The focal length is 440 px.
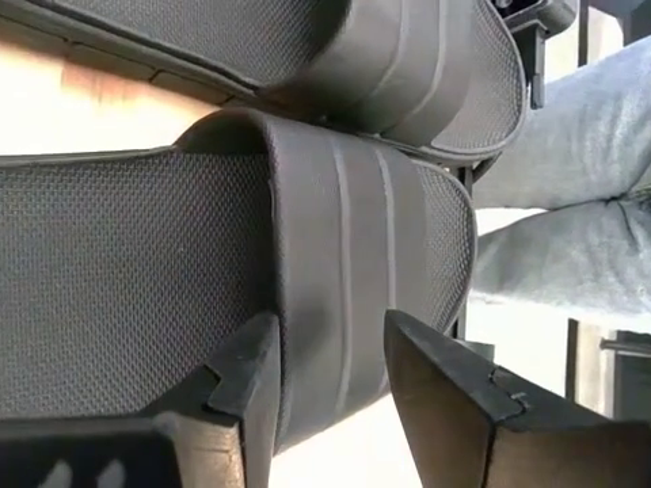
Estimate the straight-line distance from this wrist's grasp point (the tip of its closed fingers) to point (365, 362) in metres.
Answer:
0.03

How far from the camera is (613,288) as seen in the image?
56.9 cm

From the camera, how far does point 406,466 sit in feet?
0.67

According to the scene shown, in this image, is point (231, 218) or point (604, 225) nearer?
point (231, 218)

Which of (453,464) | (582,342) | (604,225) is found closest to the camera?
(453,464)

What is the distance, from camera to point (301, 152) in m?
0.12

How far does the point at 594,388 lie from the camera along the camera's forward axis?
1800 millimetres

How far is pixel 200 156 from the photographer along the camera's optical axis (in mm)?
139

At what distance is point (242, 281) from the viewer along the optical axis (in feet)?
0.47

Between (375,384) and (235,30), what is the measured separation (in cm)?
12.4

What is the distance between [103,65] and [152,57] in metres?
0.02

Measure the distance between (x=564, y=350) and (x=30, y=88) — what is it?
1.97m

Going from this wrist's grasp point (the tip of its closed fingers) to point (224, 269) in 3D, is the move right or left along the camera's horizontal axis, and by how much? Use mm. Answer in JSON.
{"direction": "left", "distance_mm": 35}

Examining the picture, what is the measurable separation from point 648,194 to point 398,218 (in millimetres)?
501

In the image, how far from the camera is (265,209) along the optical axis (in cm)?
14.3

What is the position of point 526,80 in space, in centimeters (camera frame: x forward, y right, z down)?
(22.3, 9.8, -8.0)

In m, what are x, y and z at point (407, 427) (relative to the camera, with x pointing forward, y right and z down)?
(0.093, 0.017, 0.038)

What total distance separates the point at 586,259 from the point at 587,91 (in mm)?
208

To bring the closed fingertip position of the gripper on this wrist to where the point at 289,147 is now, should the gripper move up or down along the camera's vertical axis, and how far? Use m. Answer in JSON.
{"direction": "up", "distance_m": 0.046}

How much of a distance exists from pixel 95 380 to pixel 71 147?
75mm

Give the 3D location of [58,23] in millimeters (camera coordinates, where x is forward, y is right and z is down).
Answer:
(116, -74, -61)

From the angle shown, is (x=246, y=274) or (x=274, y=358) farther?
(x=246, y=274)

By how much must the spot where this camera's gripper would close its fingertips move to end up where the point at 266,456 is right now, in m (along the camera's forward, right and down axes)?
(-0.029, -0.013, 0.020)

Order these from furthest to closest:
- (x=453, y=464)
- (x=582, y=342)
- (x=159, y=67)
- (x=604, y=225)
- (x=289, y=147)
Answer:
(x=582, y=342) → (x=604, y=225) → (x=159, y=67) → (x=289, y=147) → (x=453, y=464)

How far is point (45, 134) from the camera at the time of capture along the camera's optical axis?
133mm

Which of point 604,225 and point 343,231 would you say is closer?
point 343,231

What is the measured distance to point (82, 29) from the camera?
11.9cm
